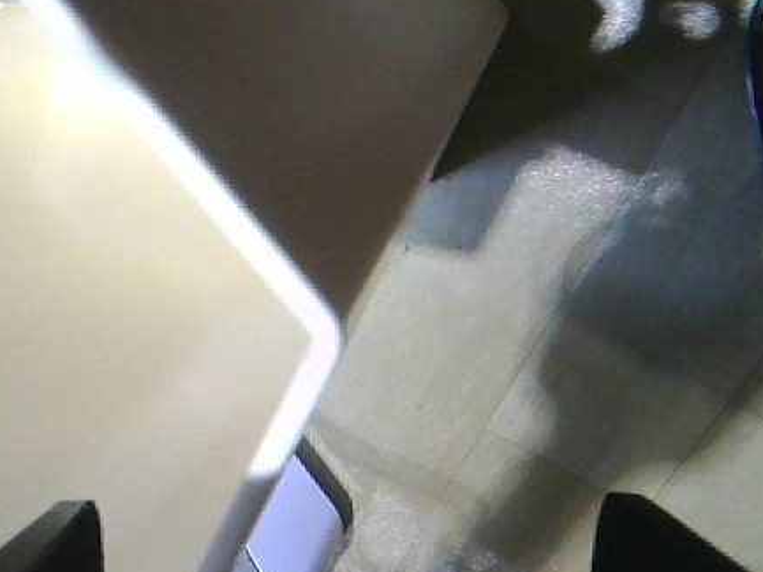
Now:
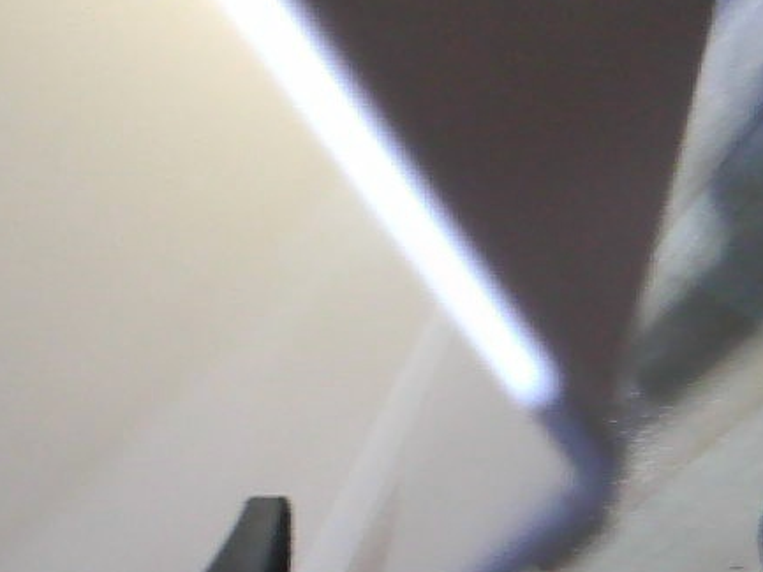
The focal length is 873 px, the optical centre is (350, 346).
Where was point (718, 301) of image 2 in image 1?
[554, 463]
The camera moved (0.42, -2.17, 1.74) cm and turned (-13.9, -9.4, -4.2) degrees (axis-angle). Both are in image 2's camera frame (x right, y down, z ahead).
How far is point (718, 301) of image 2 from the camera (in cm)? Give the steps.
In image 1: (554, 463)
Lens distortion: small
With the camera's turn undone = (554, 463) rotated by (13.9, 9.4, 4.2) degrees = (710, 271)
Disparity in y = 271 − 301 = -30 px
Pixels from centre = 271 − 346 = -75 px
Depth = (focal length × move down − pixels from centre × move ahead) ÷ disparity = (873 × (-2.17) − (-75) × 1.74) ÷ (-30) = (-1894.41 − (-130.5)) ÷ (-30) = -1763.91 ÷ (-30) = 58.8 cm
